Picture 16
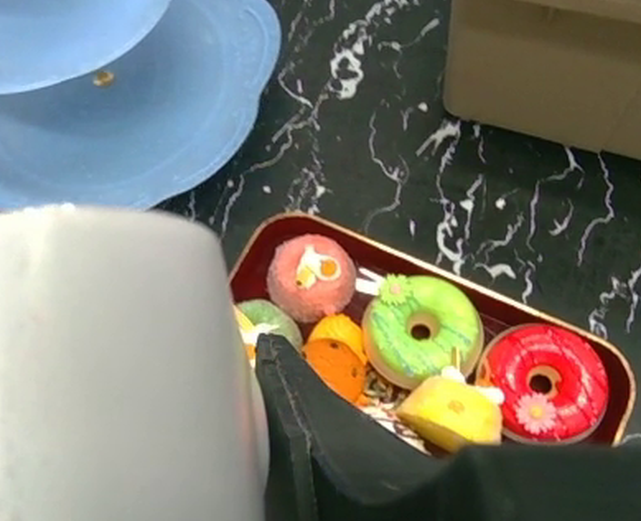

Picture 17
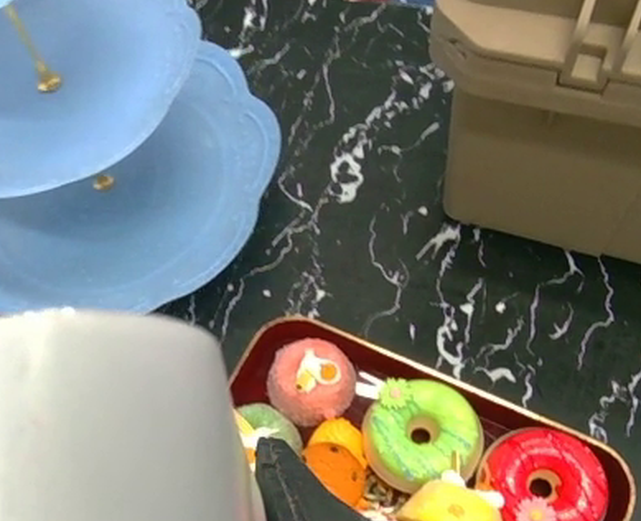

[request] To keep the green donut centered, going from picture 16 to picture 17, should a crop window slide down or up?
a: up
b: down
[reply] b: down
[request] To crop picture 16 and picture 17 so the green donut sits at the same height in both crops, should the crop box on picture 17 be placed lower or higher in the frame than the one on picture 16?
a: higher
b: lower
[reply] b: lower
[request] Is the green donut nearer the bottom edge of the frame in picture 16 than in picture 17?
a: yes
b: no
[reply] b: no
